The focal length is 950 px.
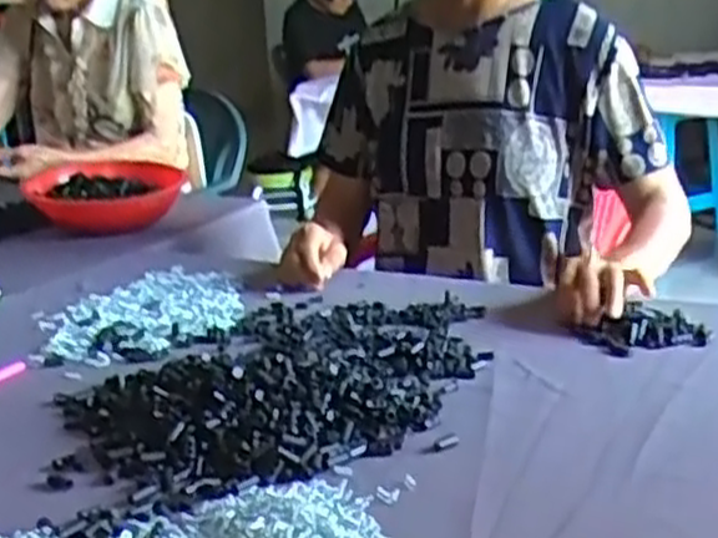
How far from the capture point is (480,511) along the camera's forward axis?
62.3 centimetres

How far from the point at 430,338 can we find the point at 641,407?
0.741ft

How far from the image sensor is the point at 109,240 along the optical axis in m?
1.326

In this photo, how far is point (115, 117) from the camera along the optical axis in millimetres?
1708

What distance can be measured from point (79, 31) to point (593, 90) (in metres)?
0.948

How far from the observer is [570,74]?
1.081 meters

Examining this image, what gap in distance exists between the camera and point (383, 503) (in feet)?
2.108

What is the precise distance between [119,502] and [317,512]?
0.475 feet

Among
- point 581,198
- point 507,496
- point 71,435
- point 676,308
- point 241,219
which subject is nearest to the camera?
point 507,496

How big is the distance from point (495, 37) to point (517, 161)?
14.6 centimetres

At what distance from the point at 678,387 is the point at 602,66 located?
1.433 feet

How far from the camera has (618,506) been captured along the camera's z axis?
0.636 meters

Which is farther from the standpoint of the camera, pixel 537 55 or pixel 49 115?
pixel 49 115

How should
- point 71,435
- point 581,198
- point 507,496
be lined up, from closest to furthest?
point 507,496 → point 71,435 → point 581,198

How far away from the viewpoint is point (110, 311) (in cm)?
104.2

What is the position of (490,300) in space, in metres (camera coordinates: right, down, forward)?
(0.143, 0.035, 1.028)

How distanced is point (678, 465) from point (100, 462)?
424 millimetres

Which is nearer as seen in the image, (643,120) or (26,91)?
(643,120)

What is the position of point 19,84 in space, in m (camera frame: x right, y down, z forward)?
(-0.616, -0.336, 1.757)

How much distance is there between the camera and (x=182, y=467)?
0.688 meters

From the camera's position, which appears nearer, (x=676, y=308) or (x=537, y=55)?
(x=676, y=308)

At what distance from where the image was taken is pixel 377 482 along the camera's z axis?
668mm

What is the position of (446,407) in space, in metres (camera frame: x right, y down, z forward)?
(0.071, 0.113, 0.770)
